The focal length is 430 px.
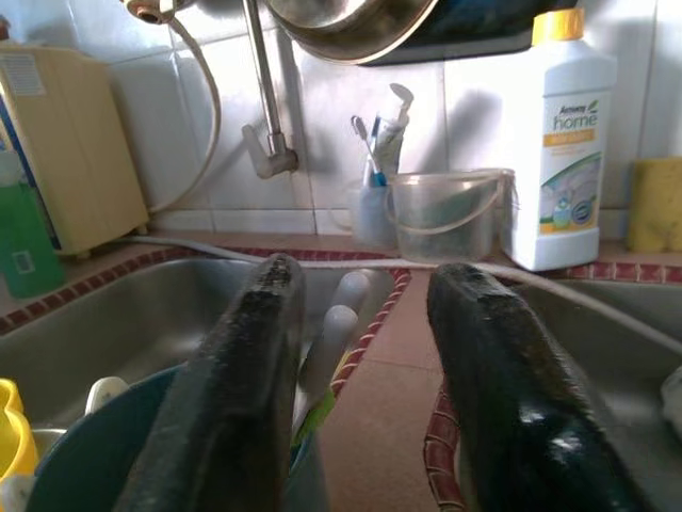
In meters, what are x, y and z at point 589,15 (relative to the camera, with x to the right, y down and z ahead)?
(0.241, -0.226, 0.410)

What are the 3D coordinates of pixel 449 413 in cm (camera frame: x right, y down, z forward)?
(6.6, 10.0, 26.0)

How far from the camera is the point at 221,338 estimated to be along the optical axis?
65 mm

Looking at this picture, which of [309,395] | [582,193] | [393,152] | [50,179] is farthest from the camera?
[50,179]

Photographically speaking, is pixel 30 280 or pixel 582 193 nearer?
pixel 582 193

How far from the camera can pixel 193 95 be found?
63.0 cm

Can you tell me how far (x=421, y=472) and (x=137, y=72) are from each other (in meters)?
0.687

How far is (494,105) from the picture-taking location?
1.550ft

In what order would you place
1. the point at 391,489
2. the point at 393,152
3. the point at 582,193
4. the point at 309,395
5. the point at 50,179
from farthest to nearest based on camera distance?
the point at 50,179 > the point at 393,152 > the point at 582,193 > the point at 391,489 > the point at 309,395

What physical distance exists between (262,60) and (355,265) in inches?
11.14

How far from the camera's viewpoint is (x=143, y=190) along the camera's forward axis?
0.731m

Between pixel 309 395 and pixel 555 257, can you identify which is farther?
pixel 555 257

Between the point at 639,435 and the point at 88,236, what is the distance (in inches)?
28.07

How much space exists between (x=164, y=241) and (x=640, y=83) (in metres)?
0.632

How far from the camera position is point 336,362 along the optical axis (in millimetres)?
101

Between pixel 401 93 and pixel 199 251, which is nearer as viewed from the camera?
pixel 401 93

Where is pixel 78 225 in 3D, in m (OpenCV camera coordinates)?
(-0.372, -0.033, 0.599)

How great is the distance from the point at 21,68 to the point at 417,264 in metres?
0.547

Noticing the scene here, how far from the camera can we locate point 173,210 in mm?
722

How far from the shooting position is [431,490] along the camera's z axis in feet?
0.685

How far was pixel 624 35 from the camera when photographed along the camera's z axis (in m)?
0.405

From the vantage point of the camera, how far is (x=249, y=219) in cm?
66.5

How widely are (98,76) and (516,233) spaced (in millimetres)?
626
